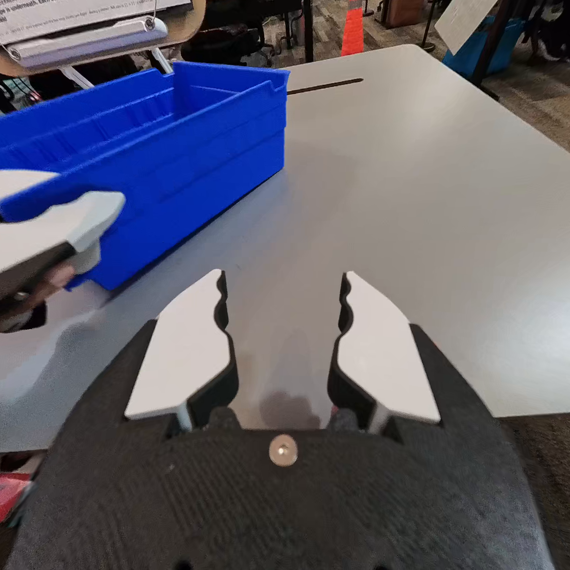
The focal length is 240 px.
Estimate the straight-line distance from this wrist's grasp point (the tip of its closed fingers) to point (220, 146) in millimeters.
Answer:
170

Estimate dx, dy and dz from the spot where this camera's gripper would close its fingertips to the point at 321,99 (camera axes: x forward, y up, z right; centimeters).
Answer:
(30.4, 34.2, 6.9)

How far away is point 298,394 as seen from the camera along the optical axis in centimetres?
17.1

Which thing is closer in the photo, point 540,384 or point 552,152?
point 540,384

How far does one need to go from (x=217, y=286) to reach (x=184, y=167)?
16.3cm

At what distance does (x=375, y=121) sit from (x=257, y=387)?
42.0 centimetres

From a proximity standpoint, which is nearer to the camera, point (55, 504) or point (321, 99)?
point (55, 504)

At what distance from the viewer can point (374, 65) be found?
508 millimetres

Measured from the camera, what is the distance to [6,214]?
0.476 feet

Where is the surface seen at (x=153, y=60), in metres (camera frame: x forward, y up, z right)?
(1.547, 1.453, -0.848)

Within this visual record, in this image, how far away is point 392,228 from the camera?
0.247 metres

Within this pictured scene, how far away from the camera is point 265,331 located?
202 mm

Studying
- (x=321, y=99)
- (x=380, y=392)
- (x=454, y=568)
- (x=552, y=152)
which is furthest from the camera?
(x=321, y=99)

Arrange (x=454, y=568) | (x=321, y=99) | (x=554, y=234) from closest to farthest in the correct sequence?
(x=454, y=568)
(x=554, y=234)
(x=321, y=99)

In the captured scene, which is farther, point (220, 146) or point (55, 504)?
point (220, 146)

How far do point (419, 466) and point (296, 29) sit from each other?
15.208 ft

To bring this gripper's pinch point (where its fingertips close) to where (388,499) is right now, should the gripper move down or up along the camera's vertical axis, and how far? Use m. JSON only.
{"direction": "down", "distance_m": 0.046}

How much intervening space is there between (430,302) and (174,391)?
200 mm

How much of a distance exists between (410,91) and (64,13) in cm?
51.5

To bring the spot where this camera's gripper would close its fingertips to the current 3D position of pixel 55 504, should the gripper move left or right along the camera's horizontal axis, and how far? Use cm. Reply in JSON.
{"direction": "left", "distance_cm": 4.3}

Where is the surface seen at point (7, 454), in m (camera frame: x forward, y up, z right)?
(0.179, -0.127, -0.208)

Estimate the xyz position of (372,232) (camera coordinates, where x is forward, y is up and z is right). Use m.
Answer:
(0.248, 0.055, 0.091)

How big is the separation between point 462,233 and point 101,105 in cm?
44.6

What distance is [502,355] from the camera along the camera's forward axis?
6.58 inches

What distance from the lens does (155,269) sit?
0.260 m

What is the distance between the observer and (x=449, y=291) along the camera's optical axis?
0.200 metres

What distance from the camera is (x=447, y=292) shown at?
7.85 inches
